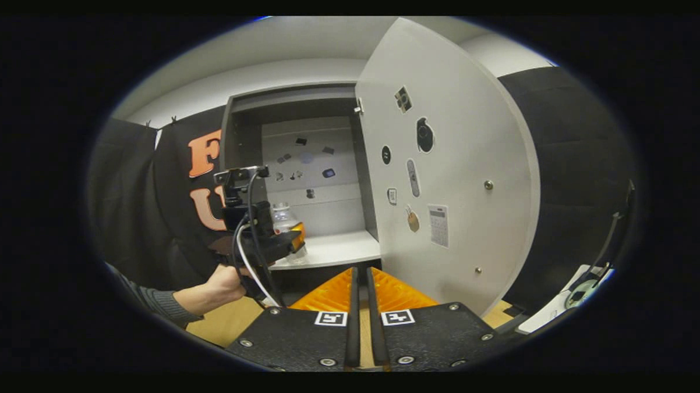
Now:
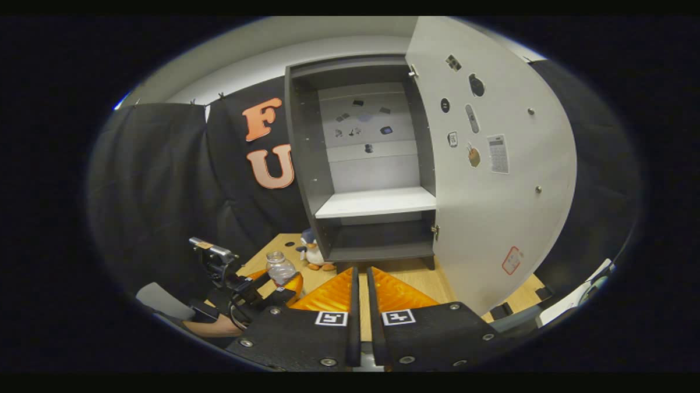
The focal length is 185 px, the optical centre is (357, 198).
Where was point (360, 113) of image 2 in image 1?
[302, 153]
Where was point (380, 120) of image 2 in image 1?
[323, 162]
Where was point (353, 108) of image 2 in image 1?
[295, 147]
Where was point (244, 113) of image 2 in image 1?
[190, 144]
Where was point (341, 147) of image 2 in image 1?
[282, 192]
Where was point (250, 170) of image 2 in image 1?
[193, 209]
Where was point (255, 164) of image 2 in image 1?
[199, 203]
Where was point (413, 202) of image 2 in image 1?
[358, 251]
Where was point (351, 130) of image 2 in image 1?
[292, 173]
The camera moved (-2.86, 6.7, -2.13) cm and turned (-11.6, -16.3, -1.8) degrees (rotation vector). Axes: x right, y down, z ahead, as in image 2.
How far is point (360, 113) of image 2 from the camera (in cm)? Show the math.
In image 1: (302, 153)
Lens distortion: too large to triangulate
Estimated depth: about 79.6 cm
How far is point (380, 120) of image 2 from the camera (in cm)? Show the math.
In image 1: (323, 162)
Lens distortion: too large to triangulate
Estimated depth: about 81.3 cm
